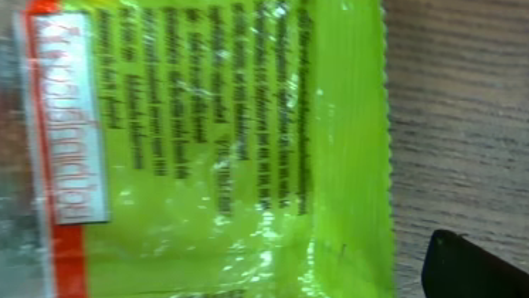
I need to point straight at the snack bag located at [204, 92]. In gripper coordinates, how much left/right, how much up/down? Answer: right: 0.1 cm, then up: 2.3 cm
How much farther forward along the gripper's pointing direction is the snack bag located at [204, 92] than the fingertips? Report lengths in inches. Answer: 1 inch
